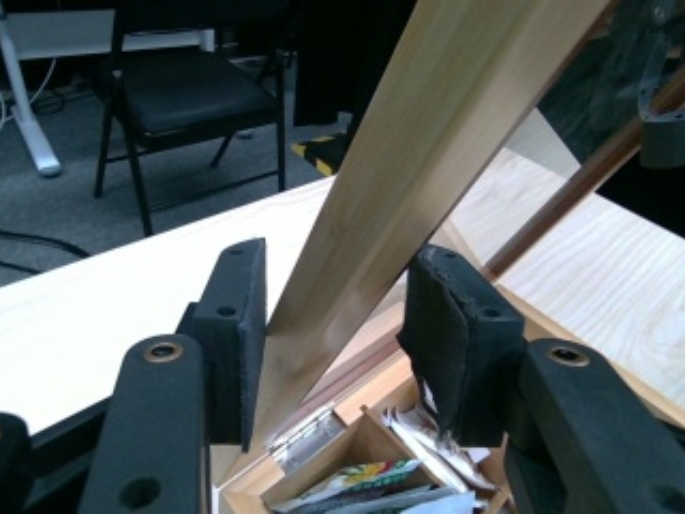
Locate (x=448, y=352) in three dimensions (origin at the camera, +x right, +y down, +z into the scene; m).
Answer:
(0.018, 0.017, 0.083)

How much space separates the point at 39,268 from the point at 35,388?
106.1 cm

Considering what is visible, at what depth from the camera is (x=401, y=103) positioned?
0.222 ft

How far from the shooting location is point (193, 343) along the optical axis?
7.0cm

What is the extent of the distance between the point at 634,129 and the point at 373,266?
19.7cm

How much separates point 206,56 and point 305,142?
23.11 inches

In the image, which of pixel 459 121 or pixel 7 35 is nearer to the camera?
pixel 459 121

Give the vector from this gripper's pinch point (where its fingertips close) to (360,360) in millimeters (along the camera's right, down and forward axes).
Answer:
(10, 46, 129)

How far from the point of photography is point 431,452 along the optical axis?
25.0 cm

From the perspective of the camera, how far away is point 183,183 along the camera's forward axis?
61.24 inches

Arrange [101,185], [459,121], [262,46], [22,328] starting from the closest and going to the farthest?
[459,121], [22,328], [101,185], [262,46]

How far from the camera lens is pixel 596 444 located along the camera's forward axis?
56 mm

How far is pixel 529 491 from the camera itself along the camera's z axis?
0.069m

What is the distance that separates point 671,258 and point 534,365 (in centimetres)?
57.4

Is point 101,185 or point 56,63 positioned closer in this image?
point 101,185

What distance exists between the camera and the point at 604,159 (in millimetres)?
234

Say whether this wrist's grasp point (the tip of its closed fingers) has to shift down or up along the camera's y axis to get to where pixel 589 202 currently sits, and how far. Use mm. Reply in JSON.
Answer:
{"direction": "up", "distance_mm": 75}

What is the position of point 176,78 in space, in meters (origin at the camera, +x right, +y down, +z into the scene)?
(-0.441, -0.475, 1.195)

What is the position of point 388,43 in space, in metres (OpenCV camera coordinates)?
(0.139, -0.659, 1.451)

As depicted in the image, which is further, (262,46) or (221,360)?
(262,46)

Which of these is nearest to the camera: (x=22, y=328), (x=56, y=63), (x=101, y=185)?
(x=22, y=328)

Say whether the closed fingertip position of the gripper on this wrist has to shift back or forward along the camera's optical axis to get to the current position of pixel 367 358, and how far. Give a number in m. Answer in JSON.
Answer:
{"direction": "forward", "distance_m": 0.133}

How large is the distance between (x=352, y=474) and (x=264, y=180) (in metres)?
1.505

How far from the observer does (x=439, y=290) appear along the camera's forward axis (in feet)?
0.285

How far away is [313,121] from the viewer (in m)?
1.832

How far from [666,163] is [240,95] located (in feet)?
3.626

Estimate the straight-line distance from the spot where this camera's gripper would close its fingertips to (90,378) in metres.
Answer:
0.256
